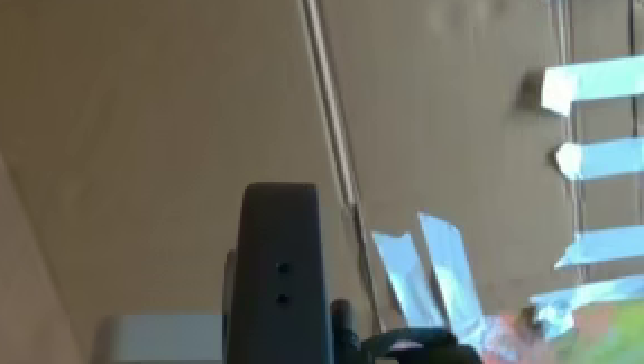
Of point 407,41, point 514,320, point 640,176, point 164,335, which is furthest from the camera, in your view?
point 514,320

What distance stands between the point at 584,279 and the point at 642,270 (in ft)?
0.280

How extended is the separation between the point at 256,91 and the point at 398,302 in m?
0.374

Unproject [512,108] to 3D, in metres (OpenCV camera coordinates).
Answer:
(0.248, -0.094, 0.972)

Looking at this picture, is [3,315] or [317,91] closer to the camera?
[3,315]

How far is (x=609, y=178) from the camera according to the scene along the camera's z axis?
102.1 cm

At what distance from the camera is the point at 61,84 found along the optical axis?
3.011ft

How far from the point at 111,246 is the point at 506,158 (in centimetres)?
55.5

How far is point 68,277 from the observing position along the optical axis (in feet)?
3.341

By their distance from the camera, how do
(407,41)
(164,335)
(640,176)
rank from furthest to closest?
(640,176), (407,41), (164,335)

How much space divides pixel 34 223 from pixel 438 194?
1.825 feet

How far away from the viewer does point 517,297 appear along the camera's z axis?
1082mm

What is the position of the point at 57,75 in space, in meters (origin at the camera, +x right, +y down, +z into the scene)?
(-0.335, -0.134, 0.912)

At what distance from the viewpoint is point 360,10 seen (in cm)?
91.1

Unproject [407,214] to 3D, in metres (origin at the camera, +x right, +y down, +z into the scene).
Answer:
(0.116, 0.046, 1.019)

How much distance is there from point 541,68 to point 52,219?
679 mm

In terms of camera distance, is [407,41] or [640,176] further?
[640,176]

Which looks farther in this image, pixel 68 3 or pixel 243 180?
pixel 243 180

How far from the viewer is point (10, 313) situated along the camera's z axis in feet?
2.824

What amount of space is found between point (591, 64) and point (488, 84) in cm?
13.3

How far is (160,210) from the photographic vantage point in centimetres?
98.9

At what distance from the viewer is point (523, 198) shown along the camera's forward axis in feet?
3.356

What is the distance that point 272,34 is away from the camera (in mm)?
914
